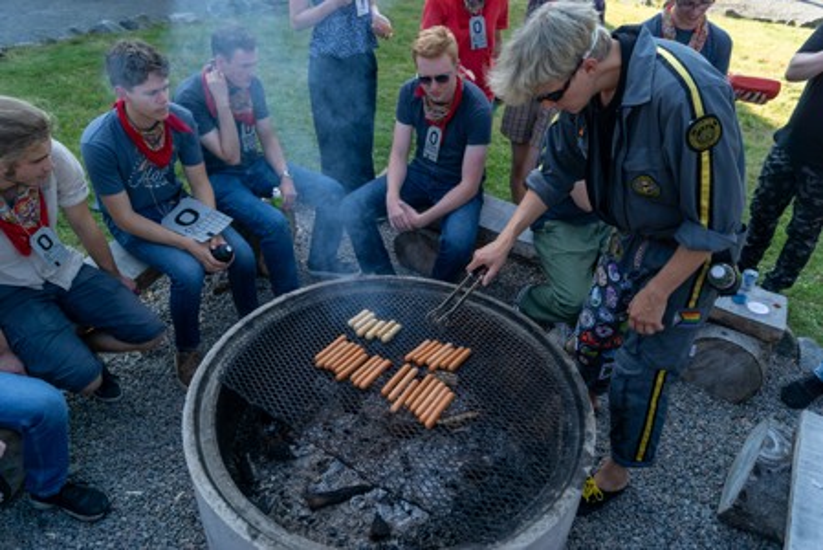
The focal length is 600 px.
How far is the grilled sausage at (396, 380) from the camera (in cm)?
311.9
